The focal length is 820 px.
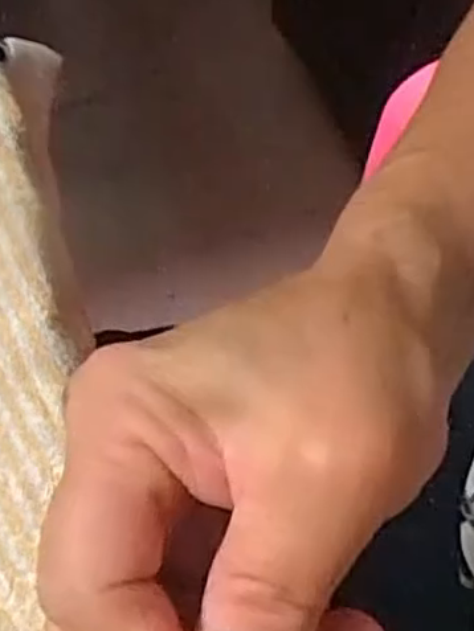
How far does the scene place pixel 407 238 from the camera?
19.2 centimetres

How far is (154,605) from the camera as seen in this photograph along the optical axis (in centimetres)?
15.4

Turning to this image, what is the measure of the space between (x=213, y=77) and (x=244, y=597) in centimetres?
70.6

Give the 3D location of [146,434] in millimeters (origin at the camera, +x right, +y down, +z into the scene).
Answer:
(-18, 23, 159)

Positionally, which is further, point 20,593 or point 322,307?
point 20,593

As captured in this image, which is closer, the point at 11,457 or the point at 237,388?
the point at 237,388

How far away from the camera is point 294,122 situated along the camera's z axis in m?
0.85

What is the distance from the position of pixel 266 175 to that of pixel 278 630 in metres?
0.76

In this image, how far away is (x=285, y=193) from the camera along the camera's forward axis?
35.60 inches

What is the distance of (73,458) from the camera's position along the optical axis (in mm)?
160

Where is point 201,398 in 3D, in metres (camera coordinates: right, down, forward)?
(-0.007, 0.016, 0.159)

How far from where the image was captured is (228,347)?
0.526ft

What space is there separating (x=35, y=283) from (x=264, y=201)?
2.029ft

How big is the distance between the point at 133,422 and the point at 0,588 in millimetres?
136

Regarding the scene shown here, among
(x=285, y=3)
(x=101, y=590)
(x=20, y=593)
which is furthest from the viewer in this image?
(x=285, y=3)

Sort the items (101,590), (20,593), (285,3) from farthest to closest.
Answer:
(285,3) → (20,593) → (101,590)

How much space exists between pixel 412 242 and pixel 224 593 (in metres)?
0.09

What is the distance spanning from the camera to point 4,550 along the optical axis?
0.27 metres

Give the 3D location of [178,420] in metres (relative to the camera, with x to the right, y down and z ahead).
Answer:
(-0.012, 0.020, 0.160)

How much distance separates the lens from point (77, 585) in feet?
0.49

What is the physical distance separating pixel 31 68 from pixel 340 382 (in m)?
0.28

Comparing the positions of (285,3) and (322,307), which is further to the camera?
(285,3)

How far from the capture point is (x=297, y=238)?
0.94 meters
